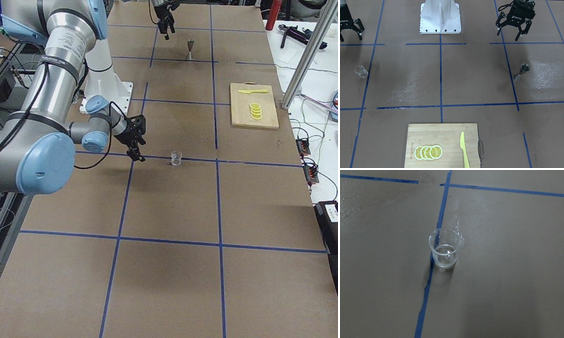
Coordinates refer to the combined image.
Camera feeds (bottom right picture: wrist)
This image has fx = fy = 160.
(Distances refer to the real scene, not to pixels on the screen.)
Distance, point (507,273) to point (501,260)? 27 millimeters
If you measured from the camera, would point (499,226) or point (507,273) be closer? The nearer one is point (507,273).
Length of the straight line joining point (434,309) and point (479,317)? I'd say 75 millimeters.
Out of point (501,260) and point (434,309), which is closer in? Point (434,309), it seems.
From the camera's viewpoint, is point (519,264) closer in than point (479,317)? no
